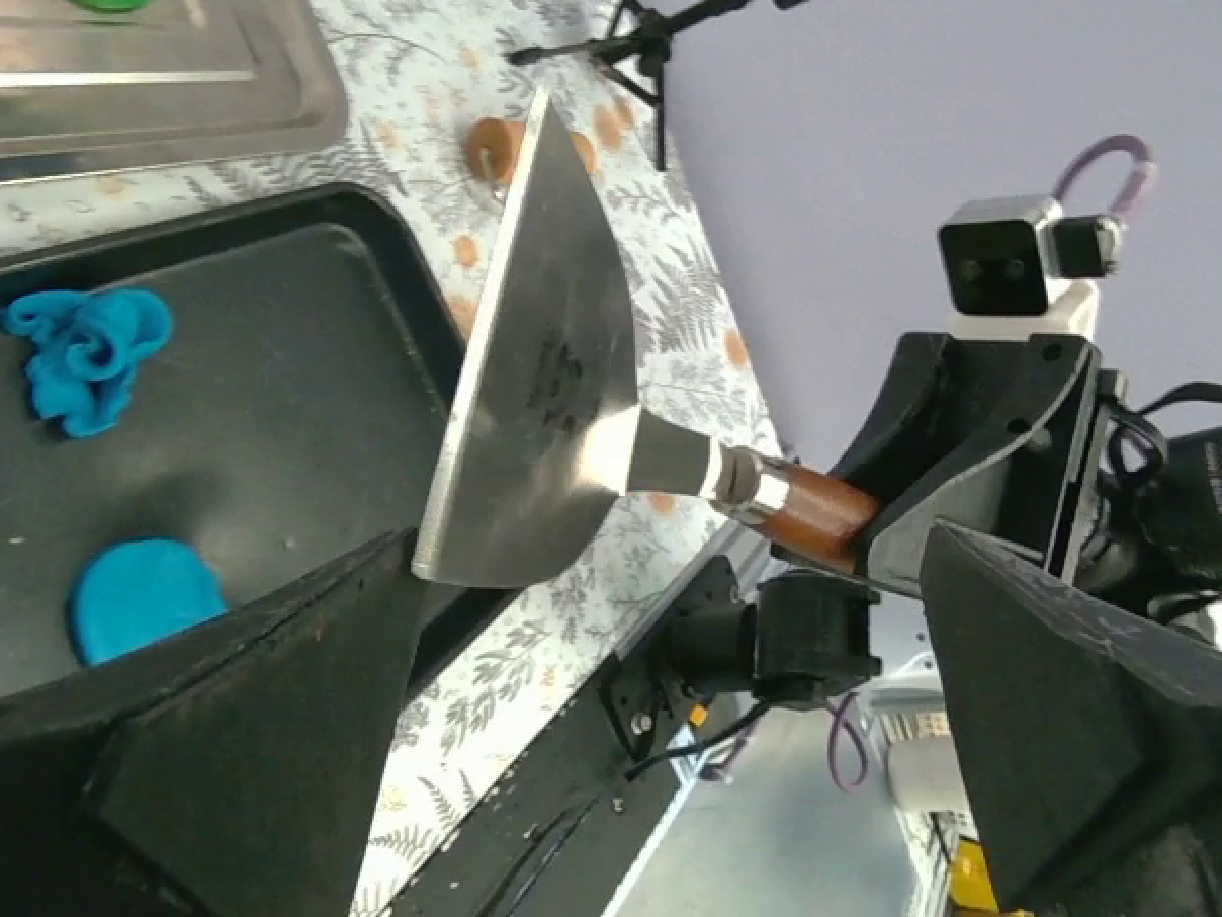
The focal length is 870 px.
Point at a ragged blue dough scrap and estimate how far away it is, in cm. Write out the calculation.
Location: (96, 330)
Opposite edges: (75, 291), (122, 412)
Span in pixels = sqrt((122 - 75)^2 + (412 - 291)^2) = 130 px
Real span ≈ 4.9 cm
Distance = focal length * real span / span in pixels = 870 * 4.9 / 130 = 32.8 cm
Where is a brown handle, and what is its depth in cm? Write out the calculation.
Location: (830, 511)
Opposite edges: (803, 553), (835, 481)
Span in pixels = sqrt((835 - 803)^2 + (553 - 481)^2) = 79 px
Real span ≈ 2.2 cm
Distance = focal length * real span / span in pixels = 870 * 2.2 / 79 = 24.2 cm
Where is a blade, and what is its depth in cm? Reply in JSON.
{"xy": [531, 470], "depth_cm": 15.9}
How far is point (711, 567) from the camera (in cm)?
71.1
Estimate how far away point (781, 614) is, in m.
0.575
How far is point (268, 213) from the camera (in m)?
0.410
